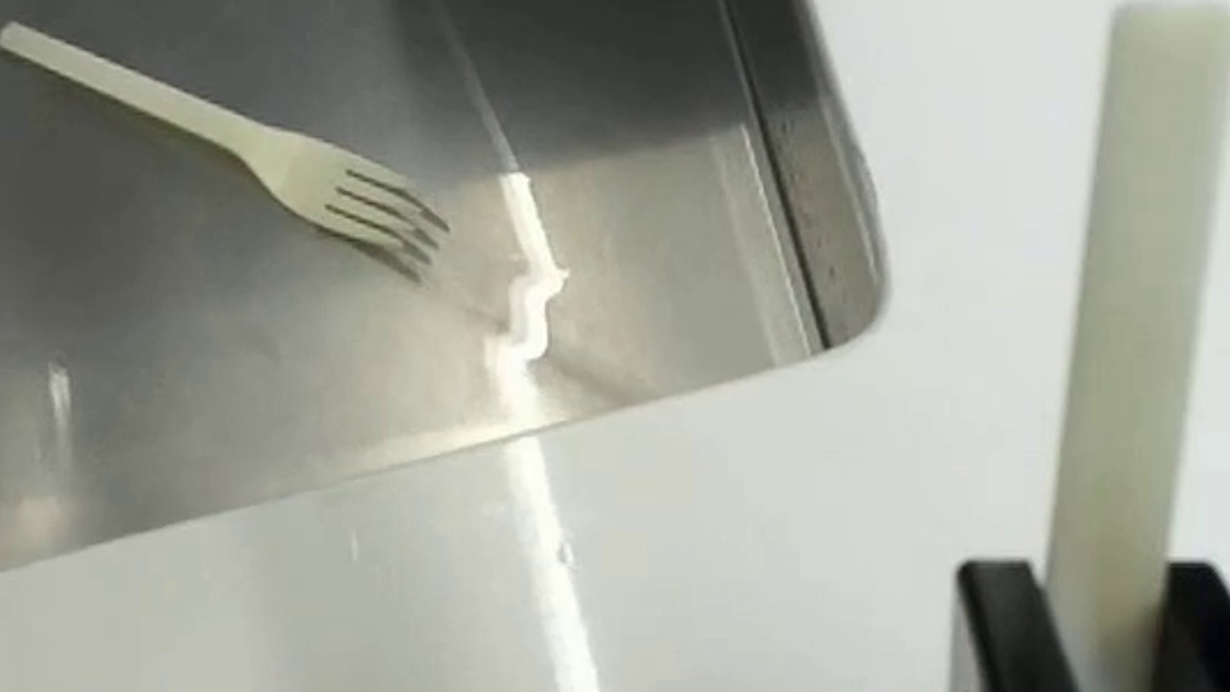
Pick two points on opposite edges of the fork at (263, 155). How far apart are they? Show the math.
Physical size ~ 15.3 cm
Endpoints: (3, 32), (442, 240)
Apparent size = sqrt((442 - 3)**2 + (240 - 32)**2) = 486 px
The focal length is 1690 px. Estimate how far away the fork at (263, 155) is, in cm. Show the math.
Distance from the camera = focal length * physical size / apparent size = 1690 * 15.3 / 486 = 53.2 cm
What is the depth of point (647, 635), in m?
0.32
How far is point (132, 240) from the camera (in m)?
0.51
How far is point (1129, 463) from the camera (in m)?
0.16
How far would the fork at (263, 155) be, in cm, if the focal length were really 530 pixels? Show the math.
Distance from the camera = focal length * physical size / apparent size = 530 * 15.3 / 486 = 16.7 cm
